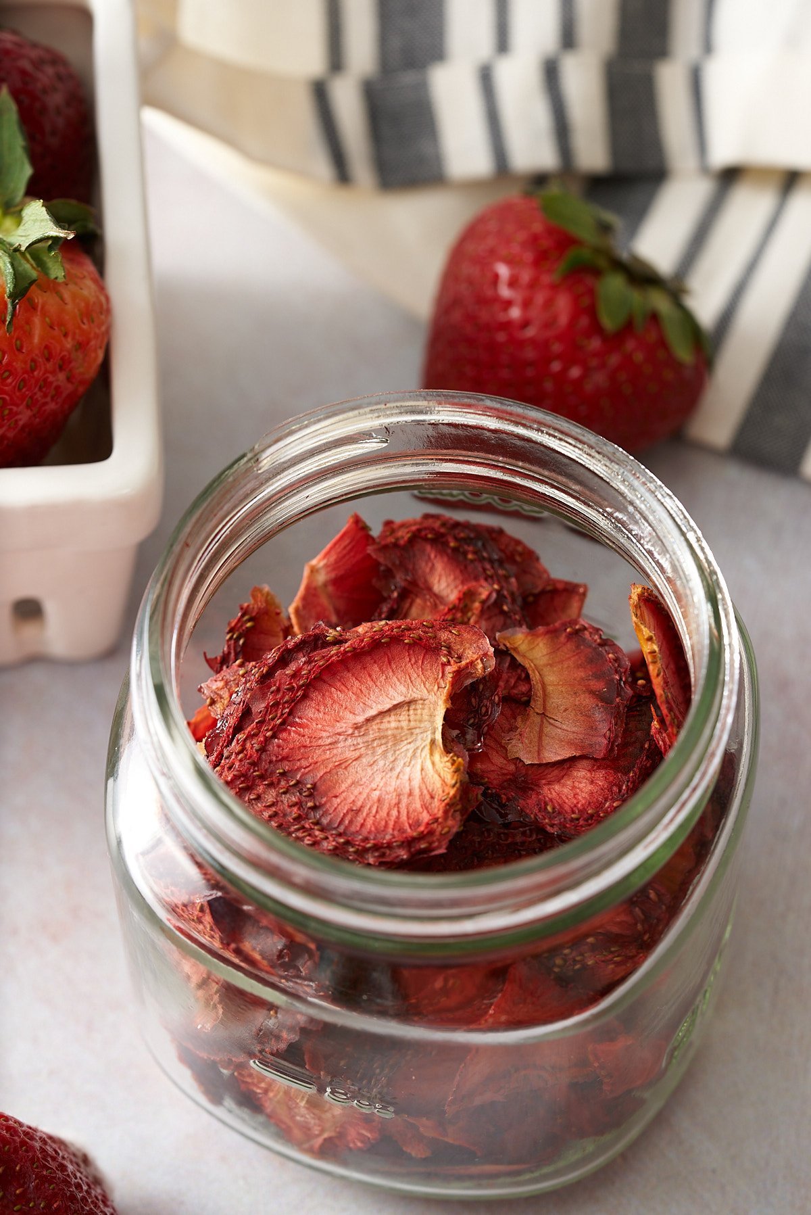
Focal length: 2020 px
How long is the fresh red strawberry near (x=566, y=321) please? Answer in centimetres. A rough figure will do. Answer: 5
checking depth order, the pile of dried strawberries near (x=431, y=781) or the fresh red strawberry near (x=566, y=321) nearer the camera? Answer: pile of dried strawberries
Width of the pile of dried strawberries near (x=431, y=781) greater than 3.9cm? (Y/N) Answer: Y
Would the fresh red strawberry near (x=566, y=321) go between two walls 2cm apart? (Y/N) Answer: N
